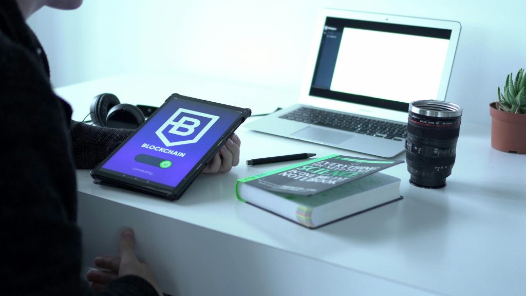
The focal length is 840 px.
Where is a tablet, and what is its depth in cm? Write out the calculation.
Location: (170, 147)
Edge pixels: (100, 184), (248, 109)
Apparent span = sqrt((248 - 100)**2 + (184 - 109)**2) = 166 px
Physical span ~ 22.9 cm
Depth = focal length * physical span / apparent span = 840 * 22.9 / 166 = 115.9 cm
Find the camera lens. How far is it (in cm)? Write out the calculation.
Location: (432, 142)
Edge pixels: (426, 187), (436, 101)
Apparent span = sqrt((436 - 426)**2 + (187 - 101)**2) = 87 px
Physical span ~ 11.8 cm
Depth = focal length * physical span / apparent span = 840 * 11.8 / 87 = 113.9 cm
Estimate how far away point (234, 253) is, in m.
1.02
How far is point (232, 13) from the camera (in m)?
1.78
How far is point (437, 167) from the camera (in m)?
1.15
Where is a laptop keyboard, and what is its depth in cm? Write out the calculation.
Location: (349, 123)
Edge pixels: (279, 116), (407, 133)
Apparent span = sqrt((407 - 279)**2 + (133 - 116)**2) = 129 px
Physical span ~ 22.1 cm
Depth = focal length * physical span / apparent span = 840 * 22.1 / 129 = 143.9 cm
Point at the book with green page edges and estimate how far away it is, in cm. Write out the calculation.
Location: (321, 189)
Edge pixels: (237, 197), (399, 181)
Apparent span = sqrt((399 - 237)**2 + (197 - 181)**2) = 163 px
Physical span ~ 20.9 cm
Depth = focal length * physical span / apparent span = 840 * 20.9 / 163 = 107.7 cm
